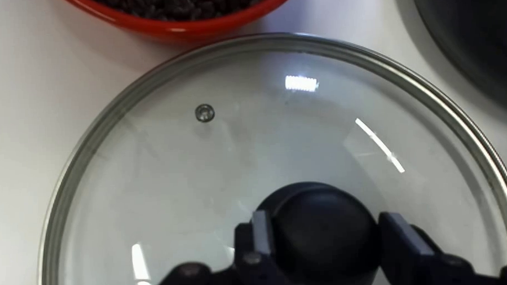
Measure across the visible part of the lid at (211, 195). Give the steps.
Actual size ≈ 23.5 cm
Edge pixels: (44, 238), (477, 129)
Apparent size = sqrt((477 - 44)^2 + (238 - 129)^2) = 447 px
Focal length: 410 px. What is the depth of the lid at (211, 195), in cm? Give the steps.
Depth = focal length * actual size / apparent size = 410 * 23.5 / 447 = 21.6 cm
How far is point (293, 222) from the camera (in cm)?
16.1
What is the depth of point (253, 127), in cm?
23.2
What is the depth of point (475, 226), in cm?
23.6
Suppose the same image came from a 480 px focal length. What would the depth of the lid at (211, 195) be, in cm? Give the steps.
Depth = focal length * actual size / apparent size = 480 * 23.5 / 447 = 25.2 cm
